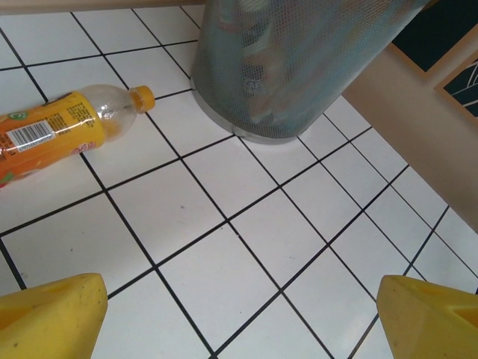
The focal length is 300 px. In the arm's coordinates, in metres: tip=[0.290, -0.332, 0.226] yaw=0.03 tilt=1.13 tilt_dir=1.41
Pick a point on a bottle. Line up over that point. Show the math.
Bottle: at (90, 116)
Spot straight below the gripper: (148, 354)
Error right in the image ≈ -0.101 m
Error up in the image ≈ 0.198 m
Image right, in the arm's axes = (cos(yaw), sin(yaw)) = (cos(0.03), sin(0.03)) = (1.000, 0.030)
Image up, in the arm's axes = (-sin(yaw), cos(yaw)) = (-0.030, 1.000)
Move = error right × image right + error up × image up = -0.101 × (1.000, 0.030) + 0.198 × (-0.030, 1.000) = (-0.107, 0.195) m
Goal = tip + move = (0.290, -0.332) + (-0.107, 0.195) = (0.183, -0.137) m
Length of the move = √((-0.107)² + 0.195²) = 0.222 m
Lined up to begin with (within 0.02 m)? 0.222 ≥ 0.02, so no
